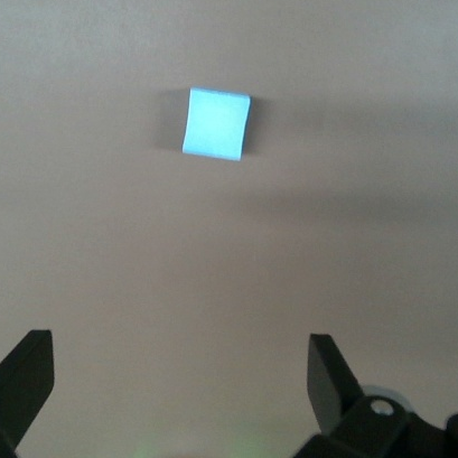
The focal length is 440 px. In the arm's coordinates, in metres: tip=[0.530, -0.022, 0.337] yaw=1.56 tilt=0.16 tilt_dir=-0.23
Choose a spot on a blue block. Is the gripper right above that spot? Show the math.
Blue block: at (216, 113)
Going straight down, the gripper lands at: (209, 175)
Gap right in the image ≈ 0.009 m
Gap up in the image ≈ 0.072 m
Image right, in the arm's axes = (cos(yaw), sin(yaw)) = (cos(1.56), sin(1.56)) = (0.011, 1.000)
Image up, in the arm's axes = (-sin(yaw), cos(yaw)) = (-1.000, 0.011)
Move = gap right × image right + gap up × image up = 0.009 × (0.011, 1.000) + 0.072 × (-1.000, 0.011) = (-0.072, 0.010) m
Goal = tip + move = (0.530, -0.022) + (-0.072, 0.010) = (0.458, -0.012) m
Length of the move = √((-0.072)² + 0.010²) = 0.073 m
Lined up (within 0.02 m)? 0.073 ≥ 0.02, so no
